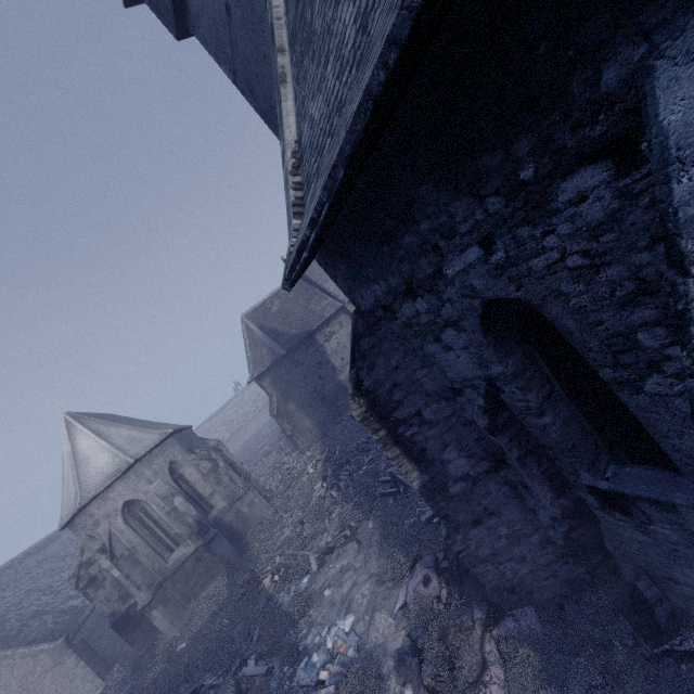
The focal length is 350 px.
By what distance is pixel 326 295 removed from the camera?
2847 centimetres

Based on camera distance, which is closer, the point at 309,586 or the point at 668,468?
the point at 668,468

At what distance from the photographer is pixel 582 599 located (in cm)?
568

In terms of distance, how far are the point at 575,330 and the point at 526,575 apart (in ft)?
16.6

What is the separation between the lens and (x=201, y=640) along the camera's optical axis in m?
13.5

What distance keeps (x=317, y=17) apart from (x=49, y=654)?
1077 inches

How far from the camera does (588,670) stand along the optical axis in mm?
4676

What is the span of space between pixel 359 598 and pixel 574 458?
832 cm

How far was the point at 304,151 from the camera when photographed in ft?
15.9

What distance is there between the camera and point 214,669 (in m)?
11.6

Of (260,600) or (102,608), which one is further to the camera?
(102,608)

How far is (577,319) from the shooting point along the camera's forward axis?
9.21ft

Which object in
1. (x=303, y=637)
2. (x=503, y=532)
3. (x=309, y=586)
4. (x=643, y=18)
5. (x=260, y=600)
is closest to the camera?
(x=643, y=18)

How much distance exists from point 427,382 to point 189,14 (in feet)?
31.7

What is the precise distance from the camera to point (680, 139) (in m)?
1.43

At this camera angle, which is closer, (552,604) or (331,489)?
(552,604)

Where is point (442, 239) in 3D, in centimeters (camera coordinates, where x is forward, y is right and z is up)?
(328, 91, 102)

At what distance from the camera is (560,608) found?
573 centimetres

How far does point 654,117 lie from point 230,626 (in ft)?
56.5

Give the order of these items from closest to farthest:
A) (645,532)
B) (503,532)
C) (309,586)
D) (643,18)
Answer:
(643,18)
(645,532)
(503,532)
(309,586)

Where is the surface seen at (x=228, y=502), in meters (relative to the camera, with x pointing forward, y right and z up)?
(19.95, -6.83, -8.95)

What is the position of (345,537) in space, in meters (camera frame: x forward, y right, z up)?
(12.76, -0.06, -7.00)

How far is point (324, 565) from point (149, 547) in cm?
1034
